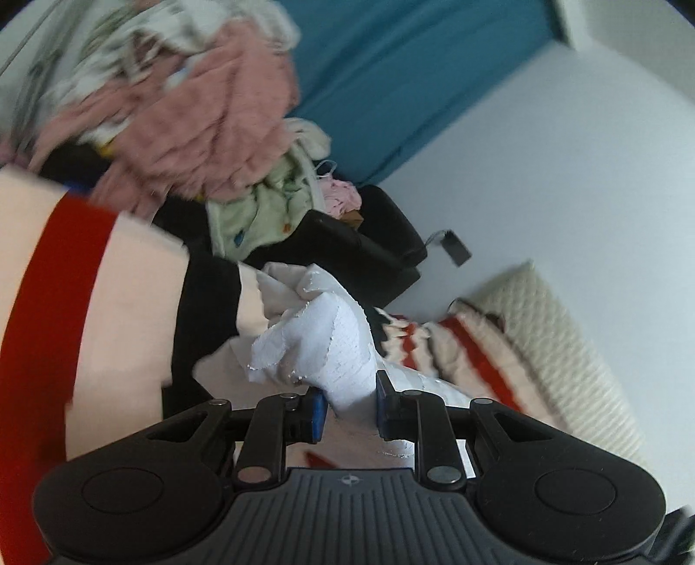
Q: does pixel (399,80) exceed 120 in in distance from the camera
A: No
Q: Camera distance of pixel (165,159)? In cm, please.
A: Looks like 64.9 cm.
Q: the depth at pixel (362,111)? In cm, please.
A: I'd estimate 140.8 cm.
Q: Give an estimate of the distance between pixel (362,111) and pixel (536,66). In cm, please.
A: Straight line: 115.0 cm.
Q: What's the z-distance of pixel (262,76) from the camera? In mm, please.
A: Roughly 727 mm.
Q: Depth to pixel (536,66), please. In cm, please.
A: Looks like 129.2 cm.
